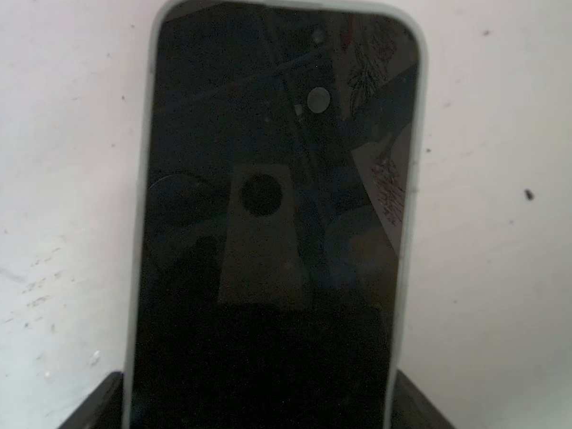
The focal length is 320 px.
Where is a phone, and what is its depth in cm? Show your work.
Location: (283, 104)
Edge pixels: (136, 239), (406, 259)
Apparent size = √((406 - 136)² + (259 - 239)²) = 271 px
Real size ≈ 7.5 cm
Distance from the camera = focal length × real size / apparent size = 320 × 7.5 / 271 = 8.9 cm
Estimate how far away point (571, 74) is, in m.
0.096
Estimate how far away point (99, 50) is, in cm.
9.7
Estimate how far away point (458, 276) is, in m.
0.097
